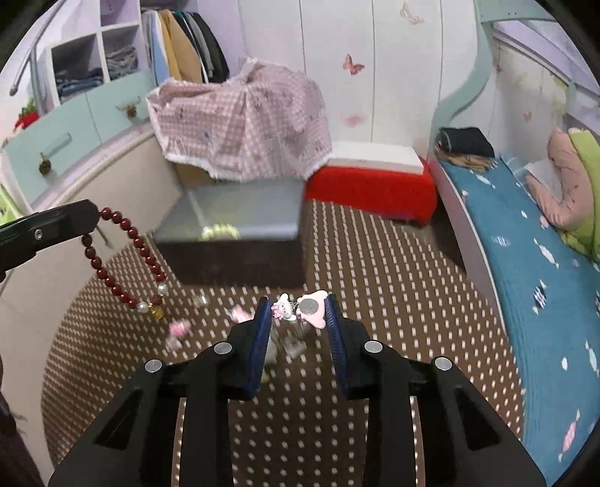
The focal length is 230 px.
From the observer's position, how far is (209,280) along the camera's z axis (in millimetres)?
225

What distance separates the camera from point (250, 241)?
0.178m

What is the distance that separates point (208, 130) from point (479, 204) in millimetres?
1089

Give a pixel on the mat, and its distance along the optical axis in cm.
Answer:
[375, 281], 21.5 cm

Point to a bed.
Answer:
[525, 255]

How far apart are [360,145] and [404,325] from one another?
131.1cm

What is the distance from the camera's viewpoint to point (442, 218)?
1.292 meters

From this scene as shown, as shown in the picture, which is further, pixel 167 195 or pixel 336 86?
pixel 336 86

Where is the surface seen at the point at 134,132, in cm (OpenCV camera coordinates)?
(-68.7, -50.1, 71.4)

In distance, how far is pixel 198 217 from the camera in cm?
20.5

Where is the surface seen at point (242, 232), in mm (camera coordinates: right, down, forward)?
(-41, -14, 179)

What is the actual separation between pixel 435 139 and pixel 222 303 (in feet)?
4.748

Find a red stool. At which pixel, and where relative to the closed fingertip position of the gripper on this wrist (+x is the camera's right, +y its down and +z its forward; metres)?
(371,187), offset (0.401, -0.363, 1.019)

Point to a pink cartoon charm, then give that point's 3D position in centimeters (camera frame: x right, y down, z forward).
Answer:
(300, 309), at (0.3, 3.2, 12.2)

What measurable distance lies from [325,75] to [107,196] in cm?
125.3

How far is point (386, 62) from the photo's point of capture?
2.961 feet

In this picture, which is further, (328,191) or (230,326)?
(328,191)

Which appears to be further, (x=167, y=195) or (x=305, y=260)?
(x=167, y=195)

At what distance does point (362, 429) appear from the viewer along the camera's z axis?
0.407 feet

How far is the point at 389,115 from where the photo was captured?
114.0 centimetres

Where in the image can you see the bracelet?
[124,259]

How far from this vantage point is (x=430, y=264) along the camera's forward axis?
220mm
